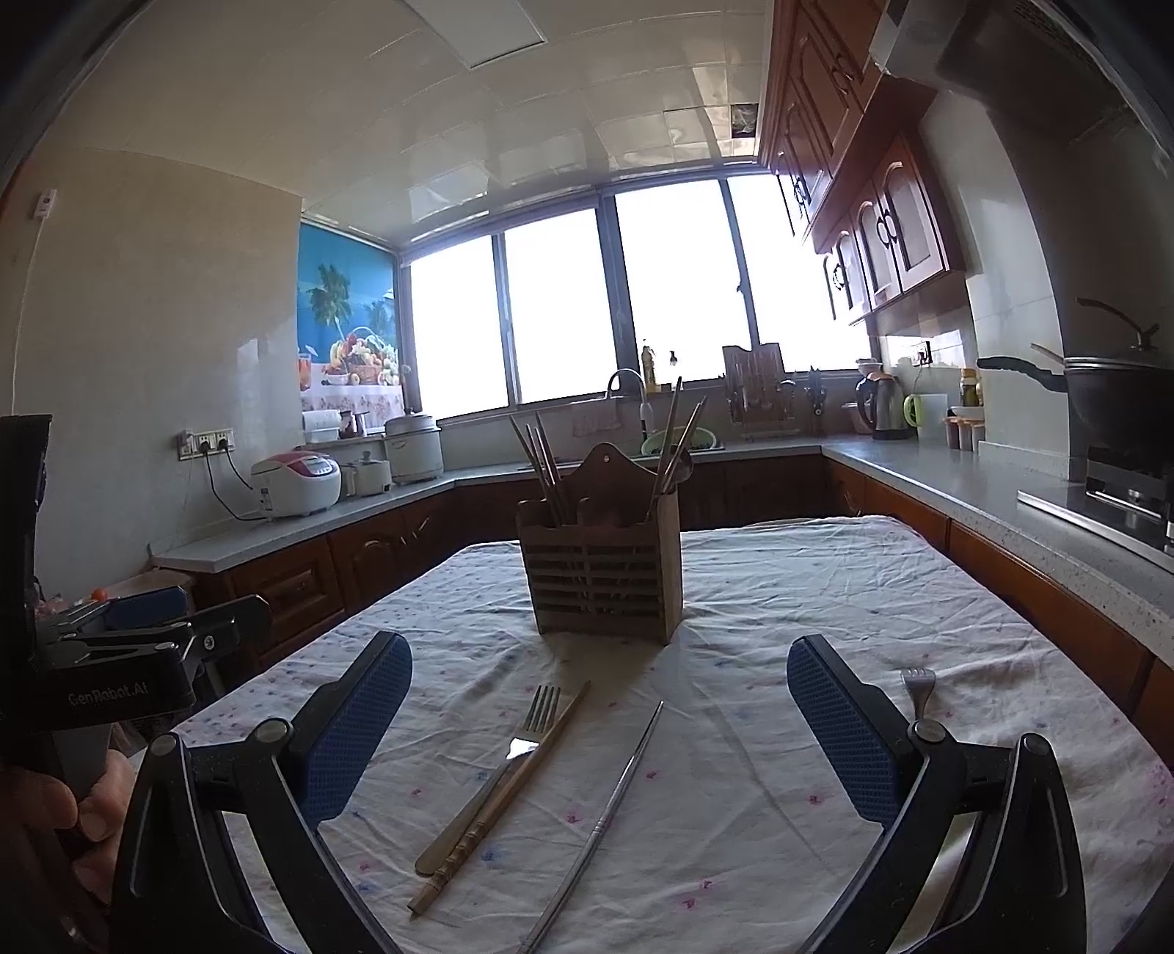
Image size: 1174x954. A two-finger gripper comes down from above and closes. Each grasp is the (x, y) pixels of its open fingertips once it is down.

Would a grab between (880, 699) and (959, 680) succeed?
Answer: Yes

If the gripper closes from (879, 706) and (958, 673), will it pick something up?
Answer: Yes

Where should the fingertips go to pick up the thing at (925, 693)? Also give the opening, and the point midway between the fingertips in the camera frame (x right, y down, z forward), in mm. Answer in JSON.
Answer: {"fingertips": [[892, 695], [948, 684]], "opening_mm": 50, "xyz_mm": [233, 134, 243]}

